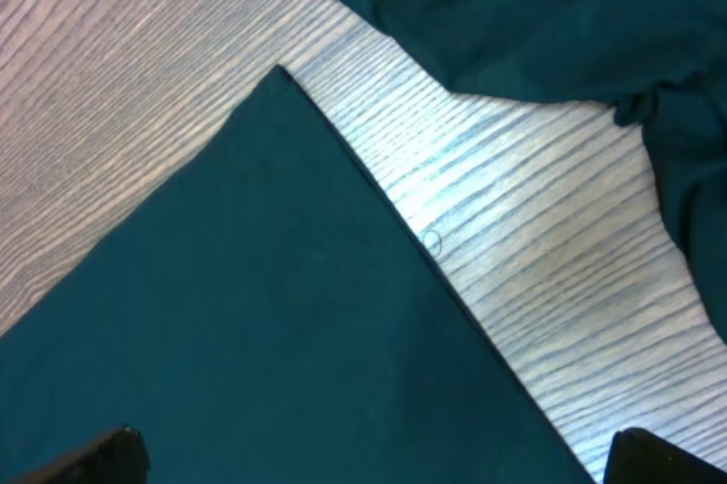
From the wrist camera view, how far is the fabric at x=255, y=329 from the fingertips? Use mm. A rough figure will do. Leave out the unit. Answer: 226
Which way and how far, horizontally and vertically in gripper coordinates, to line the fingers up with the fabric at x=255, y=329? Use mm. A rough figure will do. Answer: left 76, down 89
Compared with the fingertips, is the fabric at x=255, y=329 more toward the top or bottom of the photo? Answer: top
